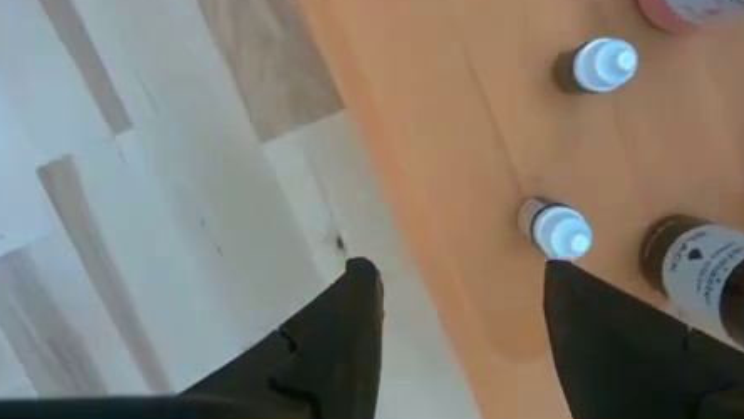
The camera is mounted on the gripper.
Question: Along the tool's pointing axis, how far past the tip is the white cap at (605, 57)?
a: 8.6 cm b: 16.2 cm
Answer: a

Question: What's the fingertip-to-target distance if the target is the small bottle at (553, 225)?
a: 4.2 cm b: 8.6 cm
Answer: b

Question: Is the white cap at (605, 57) left or right of the gripper, and by how much?
a: left: 5.3 cm b: right: 5.3 cm
Answer: b

